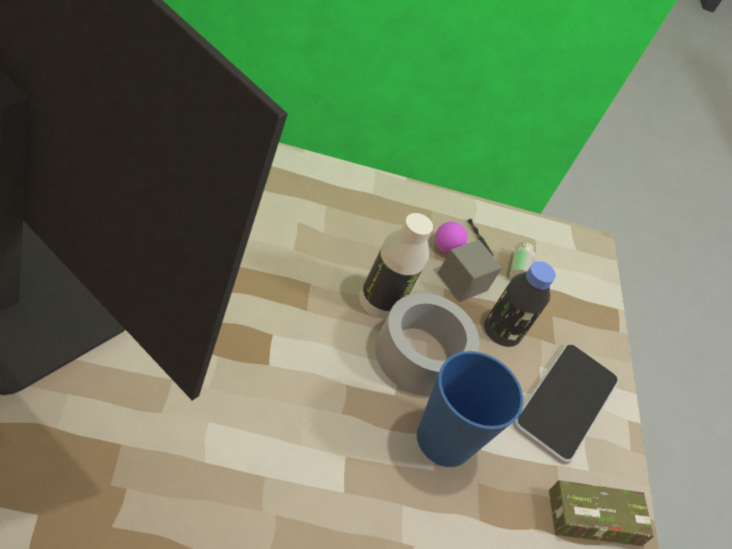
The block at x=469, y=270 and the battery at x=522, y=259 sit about 102 mm from each other.
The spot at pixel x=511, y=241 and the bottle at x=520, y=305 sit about 190 mm from each other.
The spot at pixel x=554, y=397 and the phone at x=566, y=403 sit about 16 mm from each other.
